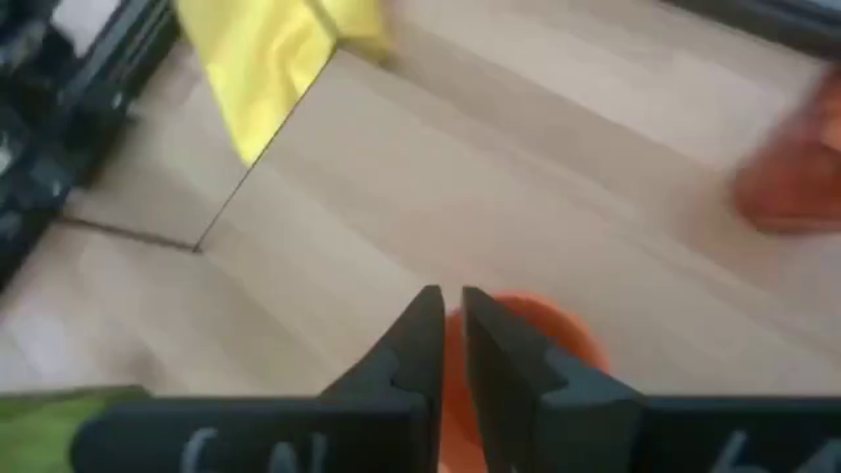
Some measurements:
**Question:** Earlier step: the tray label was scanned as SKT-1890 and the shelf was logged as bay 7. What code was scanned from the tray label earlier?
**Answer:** The tray label was scanned as SKT-1890.

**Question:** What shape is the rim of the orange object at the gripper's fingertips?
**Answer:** Round

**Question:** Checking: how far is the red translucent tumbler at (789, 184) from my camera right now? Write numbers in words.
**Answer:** twenty-two centimetres

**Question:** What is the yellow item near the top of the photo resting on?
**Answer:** The yellow item is resting on the pale wood-look surface.

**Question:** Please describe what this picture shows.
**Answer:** A blurry view from above of a pale wood-look surface, with a dark gripper at the bottom over an orange cup-like object, a reddish object at the right, something yellow at the top, and a dark object at the left.

